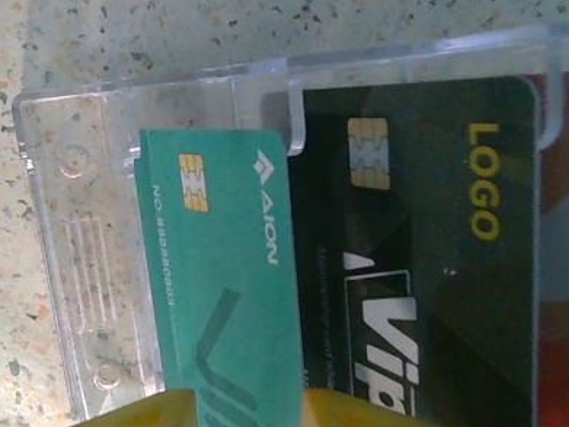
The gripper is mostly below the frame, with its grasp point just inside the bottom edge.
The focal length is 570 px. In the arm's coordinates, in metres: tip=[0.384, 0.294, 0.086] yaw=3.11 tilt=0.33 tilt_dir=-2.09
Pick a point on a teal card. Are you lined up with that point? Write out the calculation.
Teal card: at (214, 196)
Where the gripper would land: (236, 378)
Error right in the image ≈ -0.003 m
Error up in the image ≈ 0.034 m
Image right, in the arm's axes = (cos(yaw), sin(yaw)) = (cos(3.11), sin(3.11)) = (-1.000, 0.032)
Image up, in the arm's axes = (-sin(yaw), cos(yaw)) = (-0.032, -1.000)
Move = error right × image right + error up × image up = -0.003 × (-1.000, 0.032) + 0.034 × (-0.032, -1.000) = (0.002, -0.034) m
New position = tip + move = (0.384, 0.294) + (0.002, -0.034) = (0.386, 0.260) m
Distance to move = √(0.002² + (-0.034)²) = 0.034 m
Lined up (within 0.02 m)? 0.034 ≥ 0.02, so no
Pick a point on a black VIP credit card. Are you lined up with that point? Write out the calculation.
Black VIP credit card: at (415, 177)
Where the gripper would land: (236, 378)
Error right in the image ≈ 0.023 m
Error up in the image ≈ 0.040 m
Image right, in the arm's axes = (cos(yaw), sin(yaw)) = (cos(3.11), sin(3.11)) = (-1.000, 0.032)
Image up, in the arm's axes = (-sin(yaw), cos(yaw)) = (-0.032, -1.000)
Move = error right × image right + error up × image up = 0.023 × (-1.000, 0.032) + 0.040 × (-0.032, -1.000) = (-0.024, -0.039) m
New position = tip + move = (0.384, 0.294) + (-0.024, -0.039) = (0.360, 0.255) m
Distance to move = √((-0.024)² + (-0.039)²) = 0.046 m
Lined up (within 0.02 m)? 0.046 ≥ 0.02, so no
